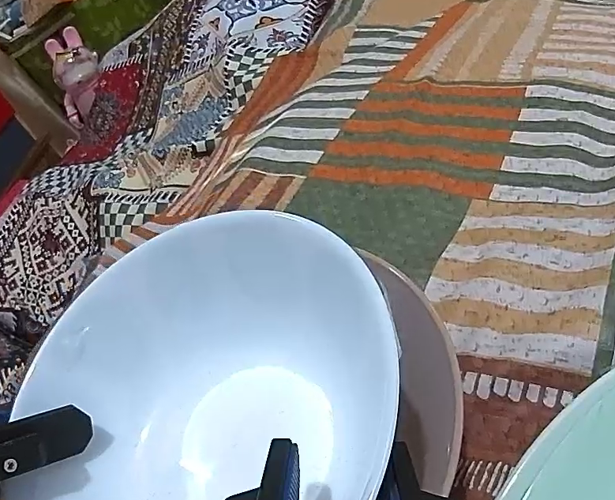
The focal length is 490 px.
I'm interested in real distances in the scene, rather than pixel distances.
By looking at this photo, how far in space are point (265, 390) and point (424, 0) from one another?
53.5cm

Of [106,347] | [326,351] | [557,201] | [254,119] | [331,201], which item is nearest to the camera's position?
[326,351]

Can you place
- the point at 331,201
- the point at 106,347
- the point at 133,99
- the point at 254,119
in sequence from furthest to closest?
the point at 133,99
the point at 254,119
the point at 331,201
the point at 106,347

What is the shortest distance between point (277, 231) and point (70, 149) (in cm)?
85.6

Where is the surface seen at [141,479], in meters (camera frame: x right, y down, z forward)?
(-0.062, 0.081, 0.158)

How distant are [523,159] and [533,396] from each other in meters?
0.15

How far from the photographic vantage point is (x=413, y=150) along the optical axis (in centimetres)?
29.4

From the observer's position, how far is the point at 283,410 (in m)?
0.16

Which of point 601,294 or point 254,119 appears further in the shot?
point 254,119

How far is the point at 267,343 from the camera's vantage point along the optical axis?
16.9cm

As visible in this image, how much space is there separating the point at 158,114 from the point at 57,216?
0.22m

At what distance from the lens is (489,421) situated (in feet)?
0.52

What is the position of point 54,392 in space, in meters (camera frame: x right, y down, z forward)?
(-0.098, 0.050, 0.164)

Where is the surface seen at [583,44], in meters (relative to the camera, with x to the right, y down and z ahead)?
(0.207, -0.171, 0.314)

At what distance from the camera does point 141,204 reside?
57.4 centimetres

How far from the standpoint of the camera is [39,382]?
0.16 meters

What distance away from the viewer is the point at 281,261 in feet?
0.52

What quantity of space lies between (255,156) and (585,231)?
229 millimetres

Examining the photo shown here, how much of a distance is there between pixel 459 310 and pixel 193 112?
0.56 meters

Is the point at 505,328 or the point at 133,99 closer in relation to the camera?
the point at 505,328

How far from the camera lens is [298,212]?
0.967 ft

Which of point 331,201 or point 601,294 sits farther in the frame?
point 331,201

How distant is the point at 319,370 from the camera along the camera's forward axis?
0.502 feet
